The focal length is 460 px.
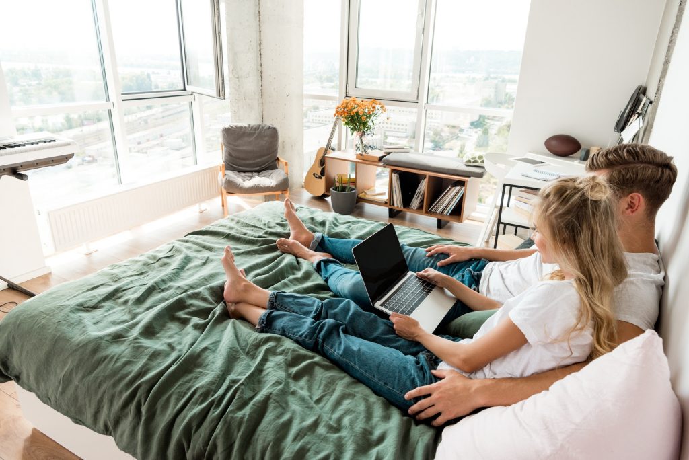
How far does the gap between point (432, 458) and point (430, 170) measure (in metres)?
3.08

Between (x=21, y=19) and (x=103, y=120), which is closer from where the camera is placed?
(x=21, y=19)

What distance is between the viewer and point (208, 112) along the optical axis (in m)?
4.74

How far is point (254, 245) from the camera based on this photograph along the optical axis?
224 centimetres

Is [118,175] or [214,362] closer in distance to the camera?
[214,362]

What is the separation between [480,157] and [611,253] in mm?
2945

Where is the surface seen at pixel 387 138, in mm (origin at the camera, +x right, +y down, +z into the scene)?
(444, -955, 4758)

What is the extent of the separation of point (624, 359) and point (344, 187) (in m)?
3.58

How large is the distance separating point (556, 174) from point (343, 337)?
176 cm

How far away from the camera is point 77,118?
3607 mm

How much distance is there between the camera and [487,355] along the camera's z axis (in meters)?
1.21

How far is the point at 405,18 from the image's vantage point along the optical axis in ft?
14.1

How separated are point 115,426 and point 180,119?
3.75m

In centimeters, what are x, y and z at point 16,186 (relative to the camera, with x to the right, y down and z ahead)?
(-203, -27, 283)

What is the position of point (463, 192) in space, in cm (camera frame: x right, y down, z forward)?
(101, -32, 389)

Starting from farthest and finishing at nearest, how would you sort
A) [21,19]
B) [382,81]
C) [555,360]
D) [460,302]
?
[382,81], [21,19], [460,302], [555,360]

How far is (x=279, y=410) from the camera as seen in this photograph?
1235 millimetres

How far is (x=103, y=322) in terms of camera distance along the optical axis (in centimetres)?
156

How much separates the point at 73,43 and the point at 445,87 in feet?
10.4

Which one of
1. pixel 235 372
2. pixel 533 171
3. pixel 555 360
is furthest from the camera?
pixel 533 171

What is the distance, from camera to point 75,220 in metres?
3.30

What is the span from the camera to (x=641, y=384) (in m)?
0.86

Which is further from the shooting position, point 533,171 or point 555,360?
point 533,171
